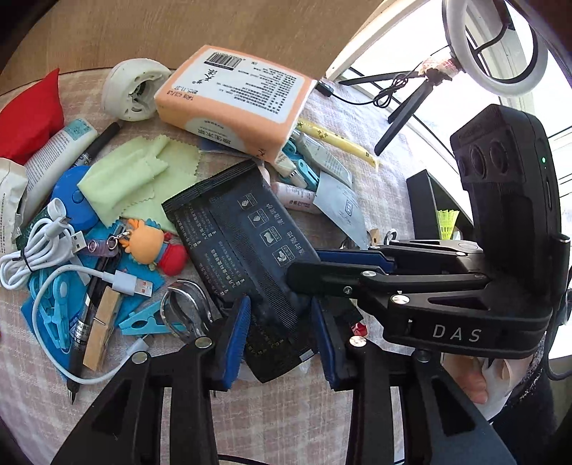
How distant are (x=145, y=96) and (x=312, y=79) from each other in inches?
5.73

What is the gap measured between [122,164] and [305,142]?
0.543 feet

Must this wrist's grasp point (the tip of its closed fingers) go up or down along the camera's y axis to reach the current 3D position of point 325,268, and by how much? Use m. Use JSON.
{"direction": "up", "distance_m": 0.021}

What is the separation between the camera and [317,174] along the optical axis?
0.715 ft

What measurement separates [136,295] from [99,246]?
0.134 ft

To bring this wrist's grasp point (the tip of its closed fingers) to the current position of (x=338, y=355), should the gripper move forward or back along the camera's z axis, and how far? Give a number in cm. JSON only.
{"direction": "back", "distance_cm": 5.8}

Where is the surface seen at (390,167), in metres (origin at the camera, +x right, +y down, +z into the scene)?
(0.179, -0.125, 0.319)

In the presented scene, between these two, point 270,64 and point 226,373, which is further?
point 270,64

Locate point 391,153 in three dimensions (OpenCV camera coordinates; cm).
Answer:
(19.7, -16.2, 33.8)

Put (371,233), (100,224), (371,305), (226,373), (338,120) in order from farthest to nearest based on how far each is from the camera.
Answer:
(338,120), (371,233), (100,224), (371,305), (226,373)

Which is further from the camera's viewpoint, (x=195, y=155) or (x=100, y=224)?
(x=195, y=155)

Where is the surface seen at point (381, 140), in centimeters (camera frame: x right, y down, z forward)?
(15.6, -16.2, 29.4)

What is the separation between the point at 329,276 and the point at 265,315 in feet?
0.150

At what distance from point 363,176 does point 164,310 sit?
0.886 feet

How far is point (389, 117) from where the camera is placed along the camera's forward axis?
36.9cm

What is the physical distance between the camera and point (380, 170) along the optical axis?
299 millimetres

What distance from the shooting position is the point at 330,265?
116 mm

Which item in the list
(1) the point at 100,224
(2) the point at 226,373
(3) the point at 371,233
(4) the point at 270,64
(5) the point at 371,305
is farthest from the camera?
(3) the point at 371,233

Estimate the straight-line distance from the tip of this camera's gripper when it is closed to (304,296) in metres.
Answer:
0.014

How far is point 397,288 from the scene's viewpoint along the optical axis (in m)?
0.085

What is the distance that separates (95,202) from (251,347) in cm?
13.9

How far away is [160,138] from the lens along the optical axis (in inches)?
5.63

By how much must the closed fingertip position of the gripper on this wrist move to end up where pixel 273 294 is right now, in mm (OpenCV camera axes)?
(-5, -3, 0)

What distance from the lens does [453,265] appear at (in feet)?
0.342

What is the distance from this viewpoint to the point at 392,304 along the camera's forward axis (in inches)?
2.88

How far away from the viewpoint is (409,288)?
0.083 m

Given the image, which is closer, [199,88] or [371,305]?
[371,305]
